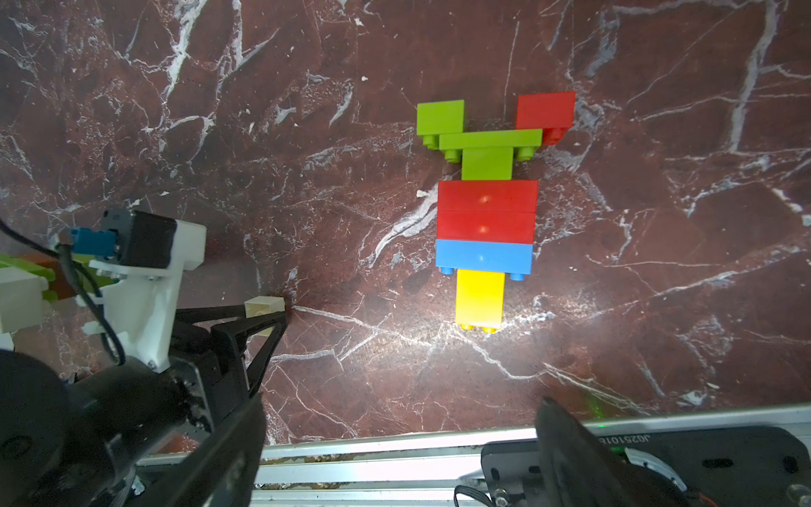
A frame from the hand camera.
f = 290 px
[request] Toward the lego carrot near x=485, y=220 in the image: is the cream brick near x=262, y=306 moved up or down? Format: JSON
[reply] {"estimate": "up"}
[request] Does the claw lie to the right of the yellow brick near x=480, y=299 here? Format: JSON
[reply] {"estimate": false}
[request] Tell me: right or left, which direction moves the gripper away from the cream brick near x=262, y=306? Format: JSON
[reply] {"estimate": "right"}
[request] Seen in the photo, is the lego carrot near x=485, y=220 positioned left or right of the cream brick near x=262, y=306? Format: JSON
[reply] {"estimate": "right"}
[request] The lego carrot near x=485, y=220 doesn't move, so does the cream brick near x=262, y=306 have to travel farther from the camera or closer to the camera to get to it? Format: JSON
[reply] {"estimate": "closer"}
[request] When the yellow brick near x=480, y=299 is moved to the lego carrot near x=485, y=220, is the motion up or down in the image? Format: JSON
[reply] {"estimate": "up"}
